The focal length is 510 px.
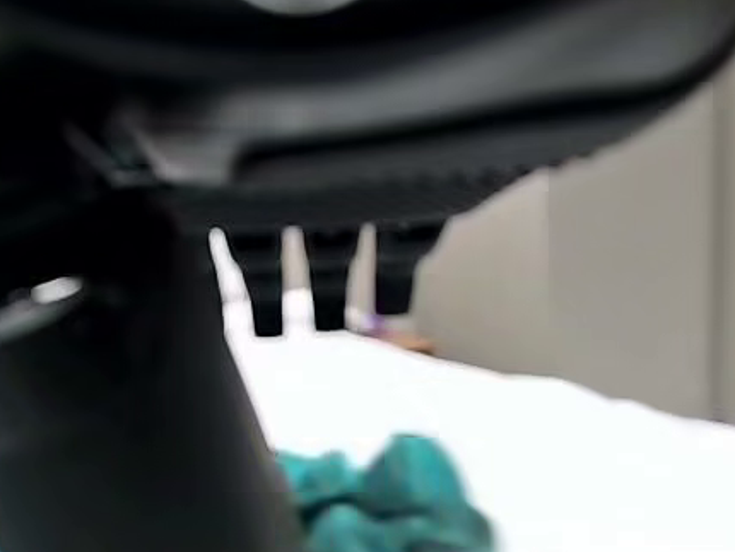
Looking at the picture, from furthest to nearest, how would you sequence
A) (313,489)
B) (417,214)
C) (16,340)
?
(313,489) → (417,214) → (16,340)

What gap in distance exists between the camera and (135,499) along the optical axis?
5.3 centimetres

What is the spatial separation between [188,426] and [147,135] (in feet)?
0.11

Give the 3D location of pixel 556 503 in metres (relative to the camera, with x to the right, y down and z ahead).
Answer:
(0.091, 0.110, 0.248)

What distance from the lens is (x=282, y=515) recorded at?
76 millimetres

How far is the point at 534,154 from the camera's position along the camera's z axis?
0.07 m

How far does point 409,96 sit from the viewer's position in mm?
55

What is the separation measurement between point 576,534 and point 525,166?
0.699 feet

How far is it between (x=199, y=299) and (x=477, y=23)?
4.2 centimetres

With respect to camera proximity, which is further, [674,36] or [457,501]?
[457,501]

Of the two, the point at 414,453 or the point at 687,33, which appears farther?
the point at 414,453

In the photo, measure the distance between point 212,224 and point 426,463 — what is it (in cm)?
14.6

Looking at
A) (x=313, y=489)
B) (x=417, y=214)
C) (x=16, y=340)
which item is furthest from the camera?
(x=313, y=489)

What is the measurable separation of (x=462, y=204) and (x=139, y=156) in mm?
45

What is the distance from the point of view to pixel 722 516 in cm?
22.5

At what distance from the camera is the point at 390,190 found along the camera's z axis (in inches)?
2.71

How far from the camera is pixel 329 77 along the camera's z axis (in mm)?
53

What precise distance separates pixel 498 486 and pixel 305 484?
0.436ft

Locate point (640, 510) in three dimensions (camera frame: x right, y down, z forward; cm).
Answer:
(12.3, 10.7, 23.7)

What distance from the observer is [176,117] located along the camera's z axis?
0.05 meters

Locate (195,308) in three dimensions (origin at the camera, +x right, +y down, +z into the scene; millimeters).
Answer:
(-21, 4, 61)

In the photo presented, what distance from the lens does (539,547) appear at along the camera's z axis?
218 mm
